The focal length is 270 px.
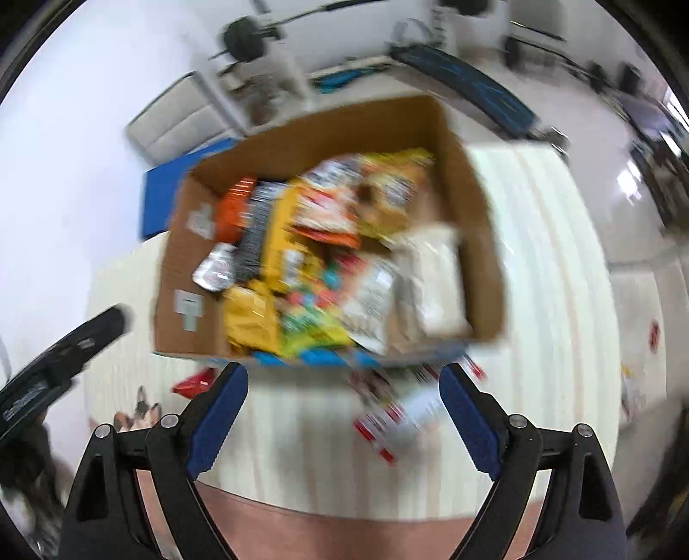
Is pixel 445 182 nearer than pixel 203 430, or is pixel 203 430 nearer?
pixel 203 430

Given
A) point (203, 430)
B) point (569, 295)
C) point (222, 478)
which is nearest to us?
point (203, 430)

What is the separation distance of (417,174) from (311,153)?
0.14 metres

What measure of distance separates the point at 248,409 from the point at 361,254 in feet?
0.82

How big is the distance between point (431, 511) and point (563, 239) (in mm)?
379

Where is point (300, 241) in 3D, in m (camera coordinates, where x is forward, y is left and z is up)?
(0.296, 0.047, 0.056)

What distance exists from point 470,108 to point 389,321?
1573mm

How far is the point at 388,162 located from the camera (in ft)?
0.95

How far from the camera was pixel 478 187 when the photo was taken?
0.630 feet

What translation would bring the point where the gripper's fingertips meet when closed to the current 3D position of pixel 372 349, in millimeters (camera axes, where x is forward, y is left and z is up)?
(137, -30, -22)

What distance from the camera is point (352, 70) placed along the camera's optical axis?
1416 millimetres

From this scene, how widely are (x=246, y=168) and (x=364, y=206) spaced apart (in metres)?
0.18

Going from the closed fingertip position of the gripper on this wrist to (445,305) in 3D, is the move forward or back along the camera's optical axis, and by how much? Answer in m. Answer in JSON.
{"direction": "forward", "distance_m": 0.106}

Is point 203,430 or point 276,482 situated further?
point 276,482

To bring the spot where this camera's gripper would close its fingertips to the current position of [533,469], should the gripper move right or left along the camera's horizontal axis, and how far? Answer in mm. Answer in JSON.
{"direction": "right", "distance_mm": 55}

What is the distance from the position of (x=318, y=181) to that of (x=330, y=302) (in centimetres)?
14.2

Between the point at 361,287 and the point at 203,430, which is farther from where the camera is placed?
the point at 361,287

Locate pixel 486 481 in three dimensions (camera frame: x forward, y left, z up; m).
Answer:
(0.215, -0.168, -0.219)

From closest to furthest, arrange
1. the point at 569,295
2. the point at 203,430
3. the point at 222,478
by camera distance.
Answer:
1. the point at 203,430
2. the point at 569,295
3. the point at 222,478

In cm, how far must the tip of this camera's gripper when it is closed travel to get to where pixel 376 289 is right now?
16.0

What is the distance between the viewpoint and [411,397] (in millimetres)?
269

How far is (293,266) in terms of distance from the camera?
0.29 metres

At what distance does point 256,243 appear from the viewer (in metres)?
0.32

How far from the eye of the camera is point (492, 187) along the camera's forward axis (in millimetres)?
303

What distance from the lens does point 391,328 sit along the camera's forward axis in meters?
0.27

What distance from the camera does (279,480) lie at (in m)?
0.28

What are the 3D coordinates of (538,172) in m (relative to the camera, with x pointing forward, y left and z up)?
(0.286, -0.292, 0.177)
